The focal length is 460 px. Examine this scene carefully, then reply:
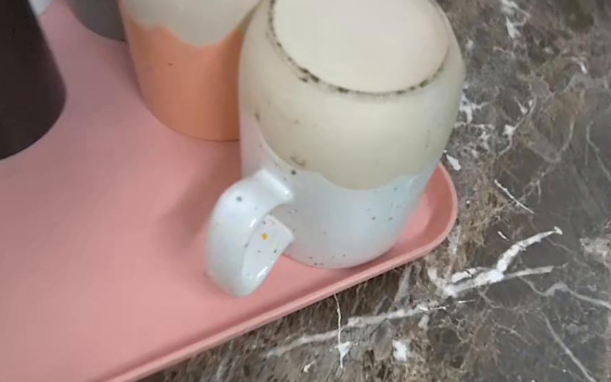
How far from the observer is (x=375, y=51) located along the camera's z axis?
161 mm

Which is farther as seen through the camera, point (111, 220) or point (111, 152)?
point (111, 152)

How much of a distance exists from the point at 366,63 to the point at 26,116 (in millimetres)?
174

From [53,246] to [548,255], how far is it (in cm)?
24.6

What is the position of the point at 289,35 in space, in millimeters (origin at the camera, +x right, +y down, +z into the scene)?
(-5, -48, 162)

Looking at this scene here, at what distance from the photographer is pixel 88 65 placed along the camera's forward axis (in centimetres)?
28.0

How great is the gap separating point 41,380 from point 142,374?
4.3 cm

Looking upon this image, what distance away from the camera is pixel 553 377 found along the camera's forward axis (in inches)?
8.02

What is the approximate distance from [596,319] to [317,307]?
14.2cm

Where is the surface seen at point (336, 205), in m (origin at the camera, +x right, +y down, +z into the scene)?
(0.012, 0.006, 0.177)

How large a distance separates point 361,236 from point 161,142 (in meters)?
0.123

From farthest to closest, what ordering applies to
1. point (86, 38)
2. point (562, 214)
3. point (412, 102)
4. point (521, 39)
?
point (521, 39), point (86, 38), point (562, 214), point (412, 102)

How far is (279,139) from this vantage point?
6.52 inches

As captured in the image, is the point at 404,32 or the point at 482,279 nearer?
the point at 404,32

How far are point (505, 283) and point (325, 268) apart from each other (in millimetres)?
93

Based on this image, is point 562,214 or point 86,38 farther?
point 86,38

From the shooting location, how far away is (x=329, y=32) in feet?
0.539

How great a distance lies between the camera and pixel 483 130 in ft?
0.929

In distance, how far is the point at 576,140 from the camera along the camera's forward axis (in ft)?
0.940

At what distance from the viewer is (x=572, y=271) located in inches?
9.27

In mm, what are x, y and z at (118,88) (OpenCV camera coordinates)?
(-104, -52, 272)

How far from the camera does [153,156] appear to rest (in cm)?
24.9

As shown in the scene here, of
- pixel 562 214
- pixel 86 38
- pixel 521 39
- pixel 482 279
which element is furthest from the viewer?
pixel 521 39
